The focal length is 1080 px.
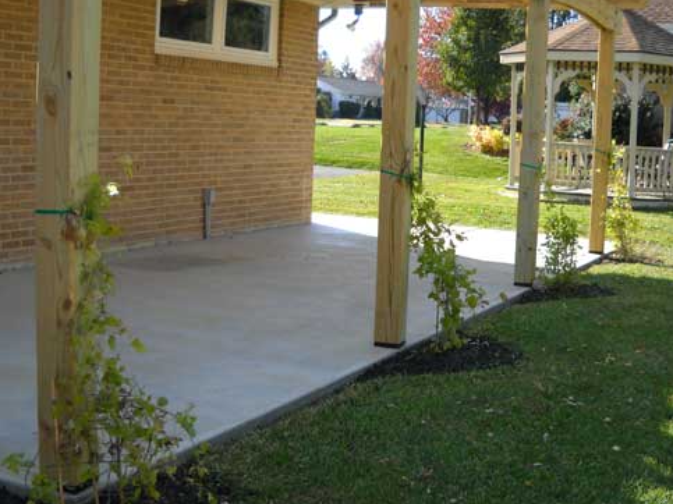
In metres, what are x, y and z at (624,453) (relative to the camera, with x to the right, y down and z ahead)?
(1.41, 0.99, 5.25)

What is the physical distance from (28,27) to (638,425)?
6.28 meters

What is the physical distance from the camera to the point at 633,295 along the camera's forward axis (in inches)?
384

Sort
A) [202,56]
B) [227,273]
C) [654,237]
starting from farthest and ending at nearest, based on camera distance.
1. [654,237]
2. [202,56]
3. [227,273]

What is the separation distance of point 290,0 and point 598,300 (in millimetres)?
6044

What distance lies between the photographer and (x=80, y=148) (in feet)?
12.8

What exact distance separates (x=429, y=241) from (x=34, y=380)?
2711mm

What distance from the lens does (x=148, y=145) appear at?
1110cm

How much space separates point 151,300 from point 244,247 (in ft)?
11.0

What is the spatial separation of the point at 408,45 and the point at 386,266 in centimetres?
139

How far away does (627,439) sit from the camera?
17.9 feet

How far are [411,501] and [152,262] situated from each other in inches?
248

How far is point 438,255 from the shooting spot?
7.01 m

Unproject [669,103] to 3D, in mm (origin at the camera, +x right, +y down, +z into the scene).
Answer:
(6848, -3051, 22165)

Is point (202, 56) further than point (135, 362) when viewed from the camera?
Yes

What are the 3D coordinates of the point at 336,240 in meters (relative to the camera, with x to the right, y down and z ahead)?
(0.00, -0.14, 12.73)

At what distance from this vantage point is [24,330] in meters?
6.99

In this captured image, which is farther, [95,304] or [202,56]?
[202,56]

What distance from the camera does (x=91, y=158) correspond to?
13.0 ft

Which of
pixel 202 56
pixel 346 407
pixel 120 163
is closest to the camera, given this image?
pixel 120 163

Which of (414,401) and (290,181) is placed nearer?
(414,401)

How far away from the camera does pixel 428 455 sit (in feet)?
16.5

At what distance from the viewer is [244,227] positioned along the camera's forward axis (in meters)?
13.0
